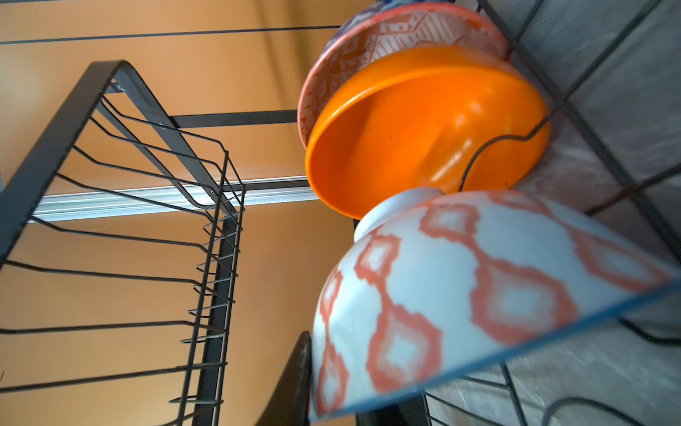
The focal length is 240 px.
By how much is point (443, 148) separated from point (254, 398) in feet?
1.698

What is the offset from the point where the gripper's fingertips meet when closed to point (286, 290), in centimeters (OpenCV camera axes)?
(-9.8, 12.0, 42.3)

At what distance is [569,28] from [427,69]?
0.255ft

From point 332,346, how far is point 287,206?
1.762 ft

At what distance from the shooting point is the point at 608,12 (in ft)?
0.291

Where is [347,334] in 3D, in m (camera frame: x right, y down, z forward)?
(0.004, 0.033, 0.066)

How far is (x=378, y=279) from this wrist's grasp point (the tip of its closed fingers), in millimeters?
44

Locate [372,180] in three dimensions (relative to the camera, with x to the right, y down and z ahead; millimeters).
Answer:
(28, -17, 167)

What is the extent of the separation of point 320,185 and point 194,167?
16.7cm

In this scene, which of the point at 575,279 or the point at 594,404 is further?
the point at 594,404

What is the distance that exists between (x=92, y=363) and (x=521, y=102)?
726 millimetres

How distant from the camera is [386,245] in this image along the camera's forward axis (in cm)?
7.2

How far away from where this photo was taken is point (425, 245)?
0.064 metres

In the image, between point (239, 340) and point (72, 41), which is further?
point (239, 340)

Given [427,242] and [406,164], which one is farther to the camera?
[406,164]

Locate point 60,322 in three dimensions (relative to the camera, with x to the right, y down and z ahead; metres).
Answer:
(-0.555, 0.222, 0.488)

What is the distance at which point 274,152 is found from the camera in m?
0.495

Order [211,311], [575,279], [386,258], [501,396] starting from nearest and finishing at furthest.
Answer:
[575,279] < [386,258] < [501,396] < [211,311]

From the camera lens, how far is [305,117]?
13.5cm

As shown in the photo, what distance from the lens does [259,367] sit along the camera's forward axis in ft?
1.516

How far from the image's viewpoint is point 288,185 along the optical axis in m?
0.583

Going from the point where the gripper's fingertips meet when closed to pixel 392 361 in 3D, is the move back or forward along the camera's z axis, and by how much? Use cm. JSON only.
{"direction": "back", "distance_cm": 4.0}

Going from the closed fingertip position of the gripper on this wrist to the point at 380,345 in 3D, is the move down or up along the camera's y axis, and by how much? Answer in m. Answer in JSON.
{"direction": "up", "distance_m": 0.019}

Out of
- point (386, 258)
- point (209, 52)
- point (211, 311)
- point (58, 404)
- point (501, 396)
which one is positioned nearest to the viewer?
point (386, 258)

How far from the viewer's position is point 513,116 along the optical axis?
102 millimetres

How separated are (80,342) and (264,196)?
449 mm

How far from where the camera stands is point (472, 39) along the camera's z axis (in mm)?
104
